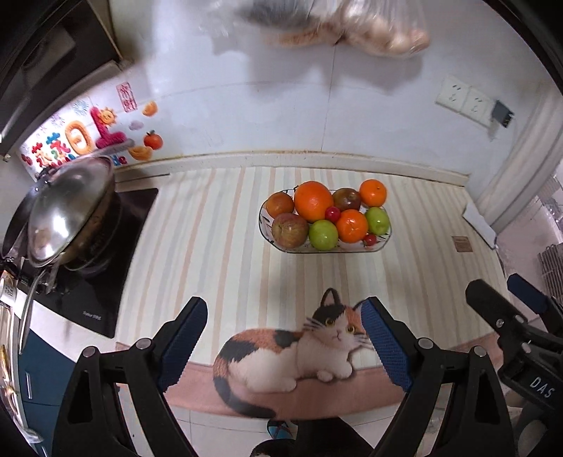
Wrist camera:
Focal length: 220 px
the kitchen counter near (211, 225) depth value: 0.448 m
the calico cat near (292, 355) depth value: 0.314 m
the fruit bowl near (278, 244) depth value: 0.392 m
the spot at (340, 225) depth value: 0.387 m
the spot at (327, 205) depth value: 0.394 m
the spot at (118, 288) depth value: 0.359 m
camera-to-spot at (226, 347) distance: 0.319 m
